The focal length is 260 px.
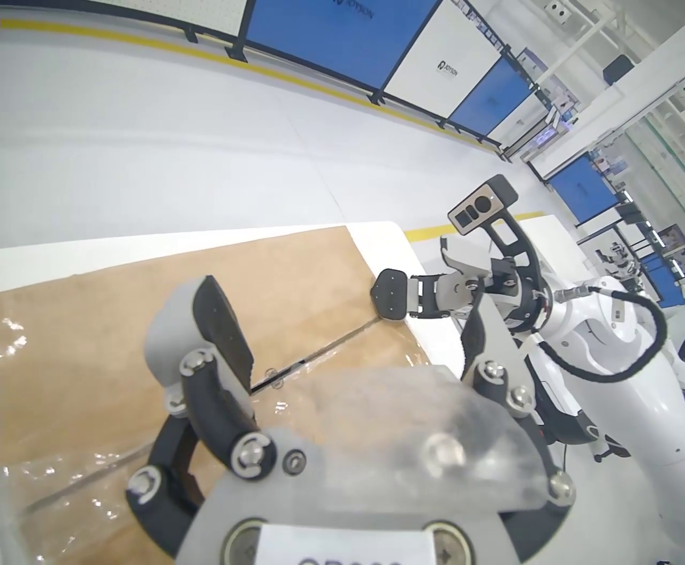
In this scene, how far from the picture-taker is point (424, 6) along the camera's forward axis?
2.078 meters

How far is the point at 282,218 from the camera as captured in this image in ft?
4.440

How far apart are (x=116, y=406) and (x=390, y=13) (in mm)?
3079

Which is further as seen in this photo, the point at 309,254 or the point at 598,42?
the point at 598,42

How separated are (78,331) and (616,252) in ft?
9.708

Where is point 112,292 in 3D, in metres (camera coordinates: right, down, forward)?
(-0.158, 0.006, 0.163)

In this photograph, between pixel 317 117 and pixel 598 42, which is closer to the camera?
pixel 317 117

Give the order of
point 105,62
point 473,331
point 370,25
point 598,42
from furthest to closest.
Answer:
point 598,42
point 370,25
point 105,62
point 473,331

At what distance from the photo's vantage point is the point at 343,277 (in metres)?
0.273

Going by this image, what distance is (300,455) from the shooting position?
2.36 inches

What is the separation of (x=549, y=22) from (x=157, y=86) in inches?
220.52

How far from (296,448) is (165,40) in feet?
8.058

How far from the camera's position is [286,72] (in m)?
2.097

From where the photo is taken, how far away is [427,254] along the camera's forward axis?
1.953m

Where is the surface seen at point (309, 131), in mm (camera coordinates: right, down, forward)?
(-301, -1127, 1879)

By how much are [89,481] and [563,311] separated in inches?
14.78

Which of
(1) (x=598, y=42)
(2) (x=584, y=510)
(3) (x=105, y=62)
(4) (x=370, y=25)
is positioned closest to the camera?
(3) (x=105, y=62)

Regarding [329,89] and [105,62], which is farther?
[329,89]

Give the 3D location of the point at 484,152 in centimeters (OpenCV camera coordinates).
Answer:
(234.8, -227.8, 436.4)

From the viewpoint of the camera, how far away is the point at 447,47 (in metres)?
2.580

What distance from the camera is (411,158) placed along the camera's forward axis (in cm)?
265.1

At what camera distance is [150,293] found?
0.573 feet

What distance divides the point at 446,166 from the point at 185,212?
2.951 metres
